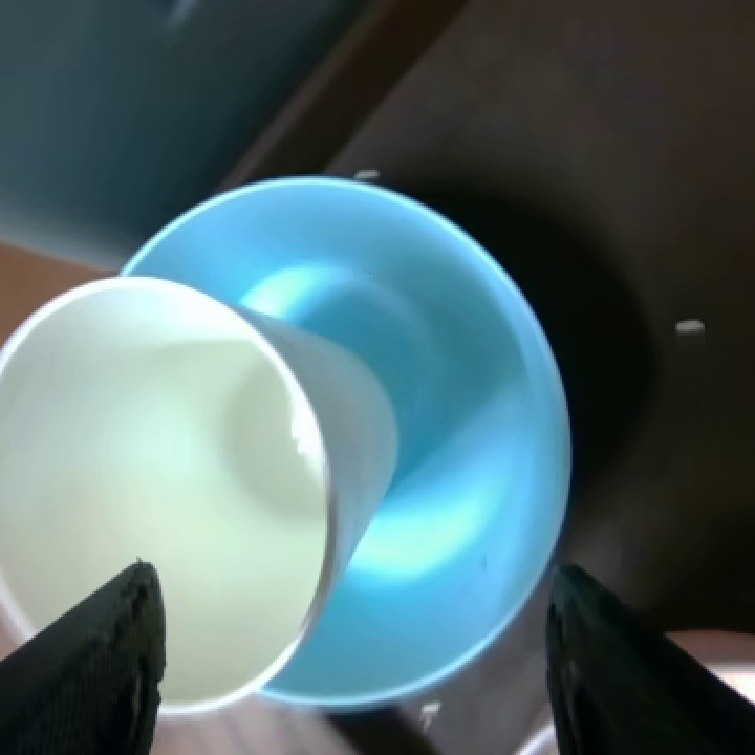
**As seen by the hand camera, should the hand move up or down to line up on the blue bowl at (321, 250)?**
up

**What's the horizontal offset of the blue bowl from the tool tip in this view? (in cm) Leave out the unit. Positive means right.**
-0.7

